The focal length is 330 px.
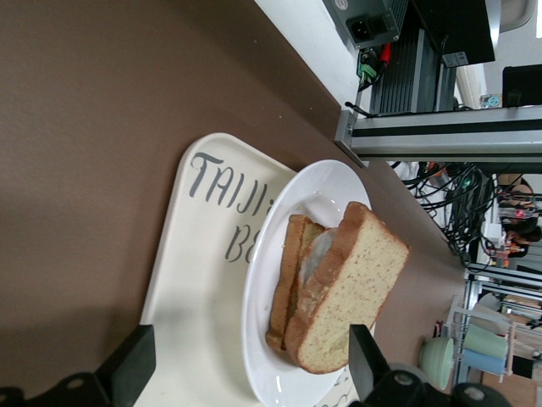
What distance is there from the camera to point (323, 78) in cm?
33.8

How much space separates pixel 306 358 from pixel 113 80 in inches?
9.32

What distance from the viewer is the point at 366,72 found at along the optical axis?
40.9 centimetres

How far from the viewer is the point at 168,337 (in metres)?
0.209

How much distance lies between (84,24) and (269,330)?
0.820ft

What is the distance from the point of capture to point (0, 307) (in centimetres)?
14.1

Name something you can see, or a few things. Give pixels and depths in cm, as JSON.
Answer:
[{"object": "white plate", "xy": [263, 289], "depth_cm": 28.0}, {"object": "cream bear-print tray", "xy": [200, 254], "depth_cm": 22.4}]

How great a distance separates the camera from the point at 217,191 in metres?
0.231

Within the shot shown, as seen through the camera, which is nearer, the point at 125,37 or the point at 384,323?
the point at 125,37

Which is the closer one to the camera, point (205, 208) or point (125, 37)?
point (125, 37)

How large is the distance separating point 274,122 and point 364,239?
0.122 metres

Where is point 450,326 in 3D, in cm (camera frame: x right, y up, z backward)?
(52.2, -35.4, -96.4)

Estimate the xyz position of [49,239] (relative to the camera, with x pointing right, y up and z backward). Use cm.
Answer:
(-10.6, -1.5, -15.3)

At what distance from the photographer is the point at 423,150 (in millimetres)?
334

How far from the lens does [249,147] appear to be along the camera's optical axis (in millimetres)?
242

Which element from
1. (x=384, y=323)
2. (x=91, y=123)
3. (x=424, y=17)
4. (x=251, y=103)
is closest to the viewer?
(x=91, y=123)

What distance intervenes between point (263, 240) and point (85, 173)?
12.9cm

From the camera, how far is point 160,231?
200mm
